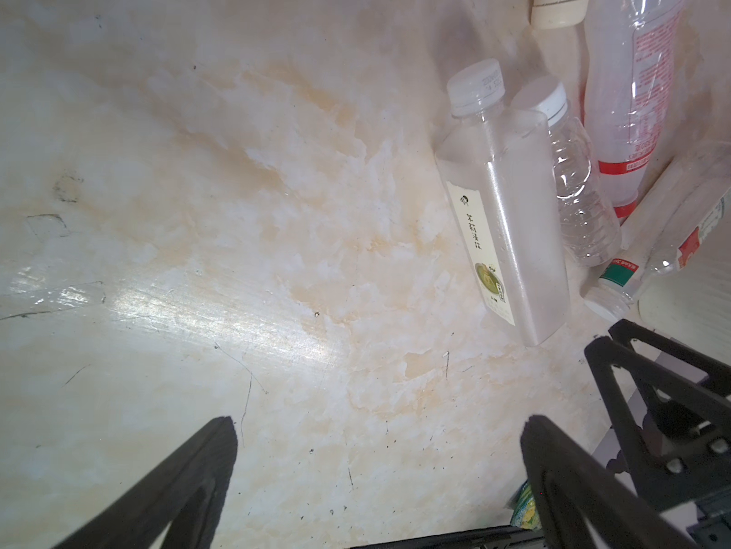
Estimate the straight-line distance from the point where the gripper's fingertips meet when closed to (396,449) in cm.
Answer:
25.7

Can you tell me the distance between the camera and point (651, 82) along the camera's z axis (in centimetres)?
20.0

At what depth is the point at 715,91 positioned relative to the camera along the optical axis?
33.3cm

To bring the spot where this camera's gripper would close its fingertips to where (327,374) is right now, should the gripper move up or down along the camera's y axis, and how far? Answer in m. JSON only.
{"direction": "down", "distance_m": 0.026}

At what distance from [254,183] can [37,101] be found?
88mm

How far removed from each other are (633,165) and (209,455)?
340 millimetres

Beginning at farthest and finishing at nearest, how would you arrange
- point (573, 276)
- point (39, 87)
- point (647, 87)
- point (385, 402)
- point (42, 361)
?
point (573, 276) > point (385, 402) > point (647, 87) > point (42, 361) > point (39, 87)

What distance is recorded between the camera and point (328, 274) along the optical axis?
0.21 metres

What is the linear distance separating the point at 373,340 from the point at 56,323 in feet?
0.62

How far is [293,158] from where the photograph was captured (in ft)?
0.58

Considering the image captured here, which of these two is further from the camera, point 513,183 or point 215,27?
point 513,183

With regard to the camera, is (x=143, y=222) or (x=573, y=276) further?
(x=573, y=276)

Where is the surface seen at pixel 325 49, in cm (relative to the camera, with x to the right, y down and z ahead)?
(-2.1, -11.5, 16.3)

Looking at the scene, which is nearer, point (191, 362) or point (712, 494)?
point (712, 494)

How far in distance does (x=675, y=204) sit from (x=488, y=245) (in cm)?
27.5

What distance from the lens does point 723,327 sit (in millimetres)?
352

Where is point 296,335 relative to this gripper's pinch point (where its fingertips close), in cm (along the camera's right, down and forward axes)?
(-5.2, -0.7, 12.7)

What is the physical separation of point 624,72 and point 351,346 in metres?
0.27

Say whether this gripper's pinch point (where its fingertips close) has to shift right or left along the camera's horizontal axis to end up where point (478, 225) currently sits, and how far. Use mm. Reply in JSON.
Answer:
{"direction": "right", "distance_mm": 75}

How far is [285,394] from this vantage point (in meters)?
0.24

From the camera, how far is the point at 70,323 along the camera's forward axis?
0.542 ft

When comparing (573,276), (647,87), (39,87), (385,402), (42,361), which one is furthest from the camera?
(573,276)

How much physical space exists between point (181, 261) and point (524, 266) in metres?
0.22

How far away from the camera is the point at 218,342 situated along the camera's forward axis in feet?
0.66

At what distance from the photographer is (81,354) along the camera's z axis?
6.80 inches

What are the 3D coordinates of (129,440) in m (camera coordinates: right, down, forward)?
(-0.148, 0.097, 0.202)

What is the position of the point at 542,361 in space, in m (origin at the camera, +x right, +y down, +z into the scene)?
(0.224, 0.102, 0.383)
